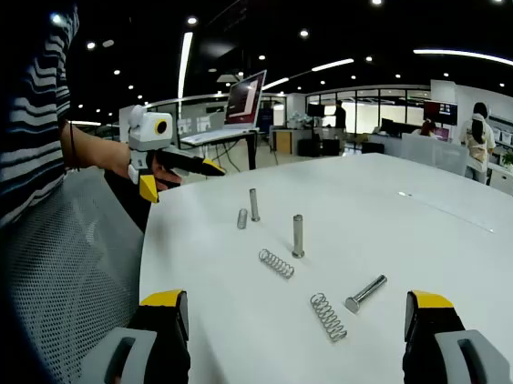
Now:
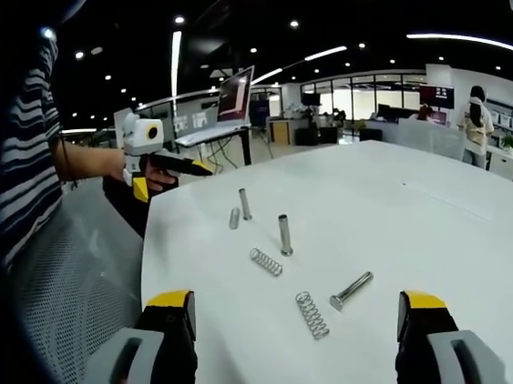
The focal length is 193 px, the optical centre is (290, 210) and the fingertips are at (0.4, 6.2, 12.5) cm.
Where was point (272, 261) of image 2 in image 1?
[283, 263]
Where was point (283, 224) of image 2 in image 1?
[298, 224]
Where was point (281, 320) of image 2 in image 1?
[294, 322]
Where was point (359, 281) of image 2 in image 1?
[372, 284]
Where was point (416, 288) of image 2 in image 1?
[424, 290]
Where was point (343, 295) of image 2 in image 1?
[359, 297]
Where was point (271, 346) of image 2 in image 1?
[284, 349]
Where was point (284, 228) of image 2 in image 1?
[298, 229]
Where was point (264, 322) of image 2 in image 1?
[276, 324]
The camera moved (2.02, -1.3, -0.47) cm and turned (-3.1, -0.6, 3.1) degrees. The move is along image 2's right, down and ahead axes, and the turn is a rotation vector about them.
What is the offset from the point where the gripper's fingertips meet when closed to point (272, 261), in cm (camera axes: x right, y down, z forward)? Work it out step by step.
In image 1: (283, 263)
Lens distortion: small
With the camera's turn undone = (283, 263) rotated by (3.1, 0.6, -3.1) degrees = (288, 252)
Parallax in x = 288 - 272 = 16 px
Pixels from centre = 288 - 290 = -2 px
Depth = (focal length * move right - pixels from centre * move ahead) / parallax = (193 * 2.02 - (-2) * (-0.47)) / 16 = (389.86 - 0.94) / 16 = 388.92 / 16 = 24.3 cm
Right of the camera ~ -2.3 cm
Down from the camera ~ 6.6 cm
Offset = (right, down, depth) - fingertips = (-2.3, 6.6, 24.3) - (0.4, 6.2, 12.5) = (-2.7, 0.4, 11.8) cm
Is that point where the fingertips would close? no
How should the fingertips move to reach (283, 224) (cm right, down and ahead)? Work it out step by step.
In image 1: (298, 224)
Lens distortion: small
With the camera's turn undone = (298, 224) rotated by (3.1, 0.6, -3.1) degrees = (300, 213)
Parallax in x = 300 - 283 = 17 px
Pixels from centre = 300 - 290 = 10 px
Depth = (focal length * move right - pixels from centre * move ahead) / parallax = (193 * 2.02 - 10 * (-0.47)) / 17 = (389.86 - (-4.7)) / 17 = 394.56 / 17 = 23.2 cm
Right of the camera = (x - centre x) * depth / focal length = (283 - 290) * 23.2 / 193 = -0.8 cm
Down from the camera = (y - centre y) * depth / focal length = (224 - 210) * 23.2 / 193 = 1.7 cm
Offset = (right, down, depth) - fingertips = (-0.8, 1.7, 23.2) - (0.4, 6.2, 12.5) = (-1.2, -4.5, 10.7) cm
Is that point where the fingertips would close? no
